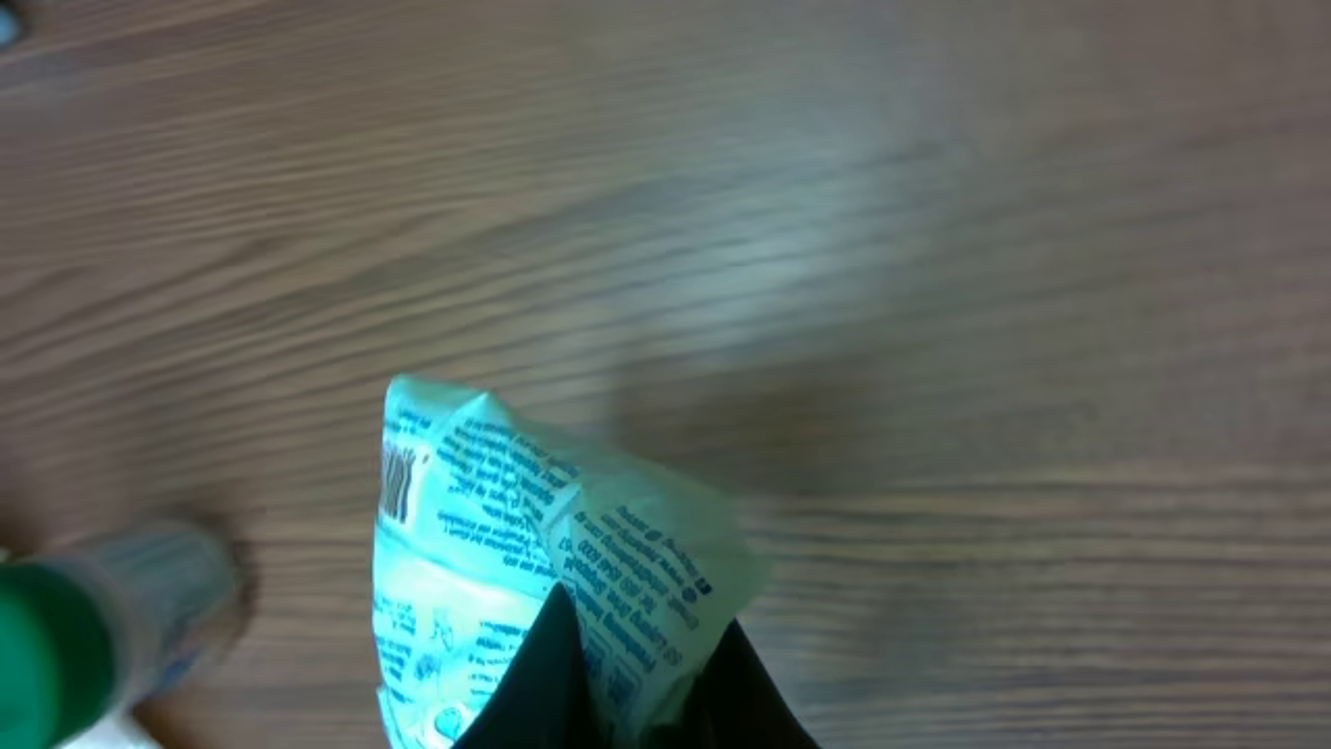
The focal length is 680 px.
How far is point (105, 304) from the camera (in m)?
0.299
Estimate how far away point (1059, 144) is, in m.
0.227
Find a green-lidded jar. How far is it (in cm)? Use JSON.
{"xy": [121, 604], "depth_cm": 23.6}
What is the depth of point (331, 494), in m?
0.285
